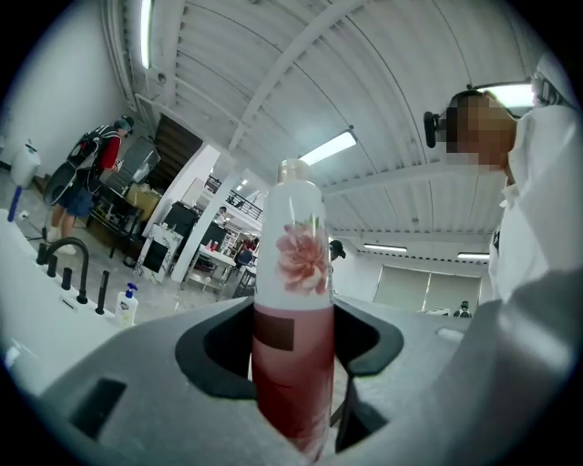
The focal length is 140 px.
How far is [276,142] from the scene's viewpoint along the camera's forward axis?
2143 millimetres

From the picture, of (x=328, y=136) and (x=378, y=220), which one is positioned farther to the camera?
(x=378, y=220)

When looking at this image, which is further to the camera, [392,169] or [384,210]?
[384,210]

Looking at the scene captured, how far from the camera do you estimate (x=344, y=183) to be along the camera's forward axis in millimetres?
2314

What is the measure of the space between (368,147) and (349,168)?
0.51 meters

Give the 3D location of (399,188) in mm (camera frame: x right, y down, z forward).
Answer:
(1761, -678, 1876)

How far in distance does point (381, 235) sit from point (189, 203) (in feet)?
17.04

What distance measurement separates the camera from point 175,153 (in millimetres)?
2580

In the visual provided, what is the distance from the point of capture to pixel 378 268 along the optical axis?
4.38 meters

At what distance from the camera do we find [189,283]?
221.3 cm

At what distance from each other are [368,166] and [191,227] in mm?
3376

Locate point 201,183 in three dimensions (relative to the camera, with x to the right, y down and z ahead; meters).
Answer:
(-2.519, -1.305, 3.332)

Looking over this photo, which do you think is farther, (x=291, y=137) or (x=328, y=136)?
(x=291, y=137)

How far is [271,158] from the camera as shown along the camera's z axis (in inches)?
102.12

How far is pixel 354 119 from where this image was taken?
128.6 centimetres

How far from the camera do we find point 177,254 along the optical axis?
222.1 cm

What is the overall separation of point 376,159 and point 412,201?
1.08 meters
